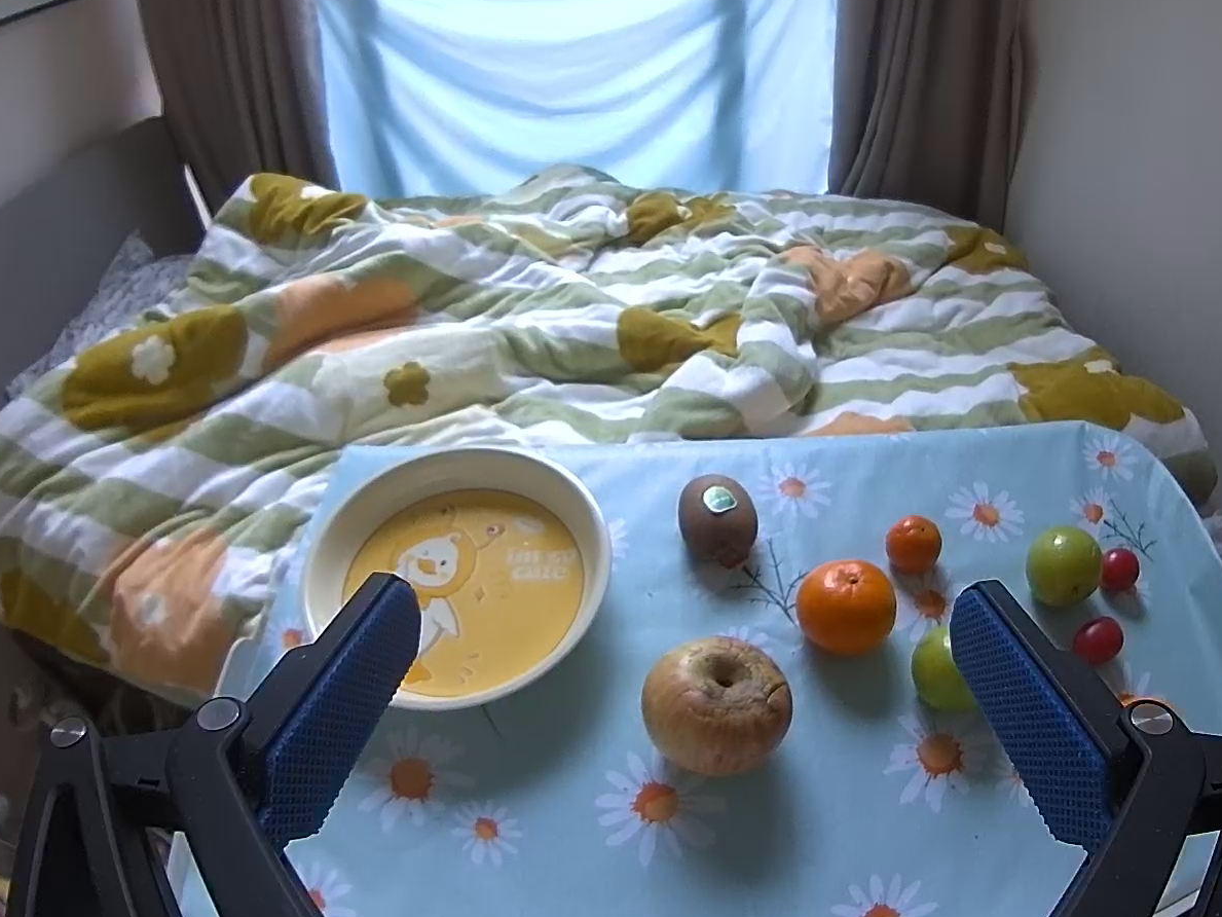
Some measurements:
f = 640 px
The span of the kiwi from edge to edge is 5 cm.
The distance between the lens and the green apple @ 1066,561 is 33 cm.
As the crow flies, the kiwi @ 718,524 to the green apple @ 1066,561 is 22 cm.
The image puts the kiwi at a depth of 38 cm.
